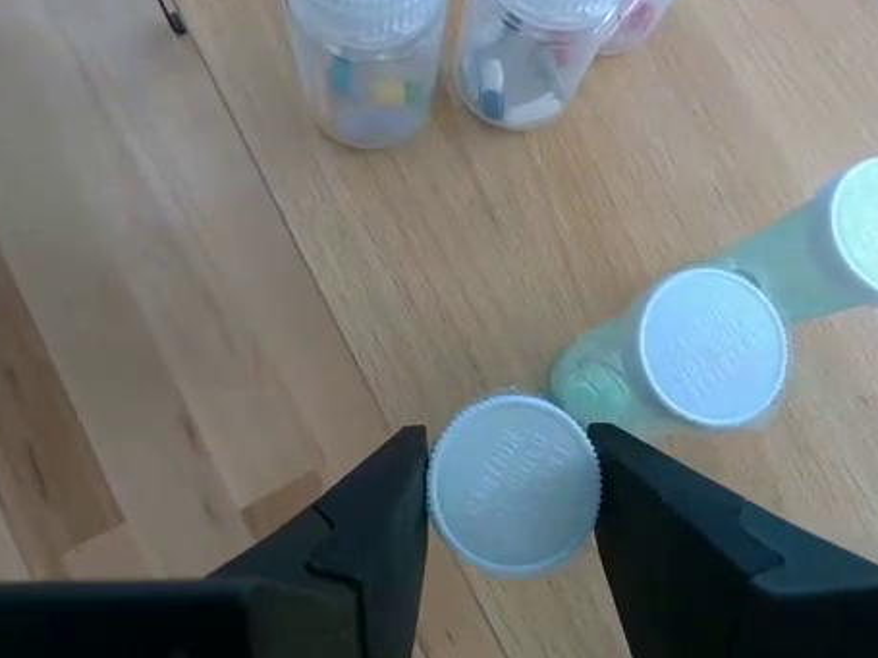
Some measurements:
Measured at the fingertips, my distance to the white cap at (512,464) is 0.018 m.
